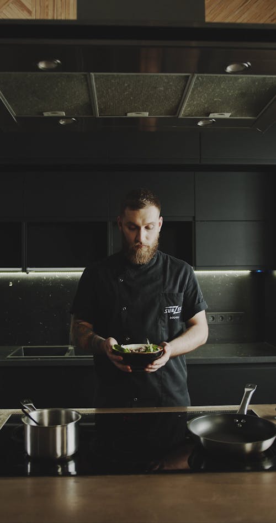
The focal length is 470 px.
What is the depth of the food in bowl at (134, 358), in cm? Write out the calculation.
Endpoints: (113, 353), (163, 352)
True size ≈ 16.1 cm
Apparent size = √((163 − 113)² + (353 − 352)²) = 50 px
Distance = focal length × true size ÷ apparent size = 470 × 16.1 ÷ 50 = 151.3 cm
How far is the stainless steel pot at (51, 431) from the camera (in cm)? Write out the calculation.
Endpoints: (21, 418), (81, 418)
True size ≈ 15.2 cm
Apparent size = 81 − 21 = 60 px
Distance = focal length × true size ÷ apparent size = 470 × 15.2 ÷ 60 = 119.1 cm
